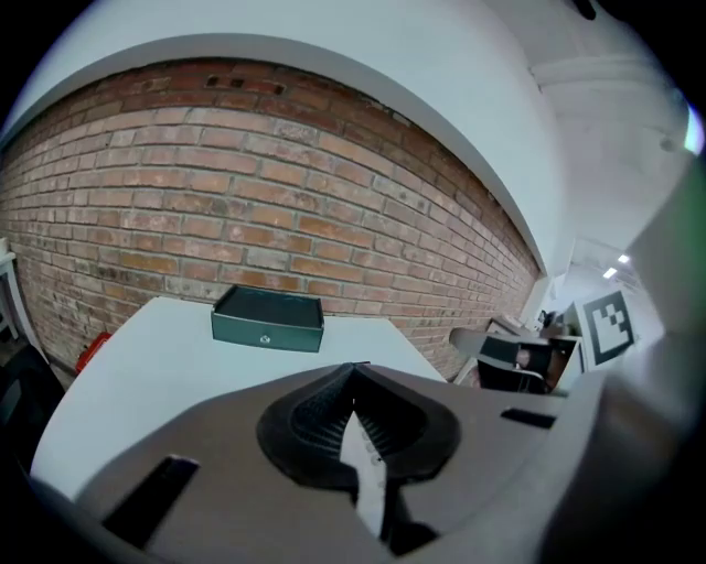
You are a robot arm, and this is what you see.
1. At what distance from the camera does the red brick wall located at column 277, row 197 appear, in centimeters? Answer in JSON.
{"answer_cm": 38.6}
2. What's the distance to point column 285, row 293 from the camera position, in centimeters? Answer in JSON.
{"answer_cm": 47.6}
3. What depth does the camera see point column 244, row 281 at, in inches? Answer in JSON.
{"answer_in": 16.8}
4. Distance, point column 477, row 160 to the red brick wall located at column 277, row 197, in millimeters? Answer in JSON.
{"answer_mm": 677}
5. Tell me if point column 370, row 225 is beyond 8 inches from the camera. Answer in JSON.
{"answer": true}
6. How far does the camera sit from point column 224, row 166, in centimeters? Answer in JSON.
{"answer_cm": 30.7}
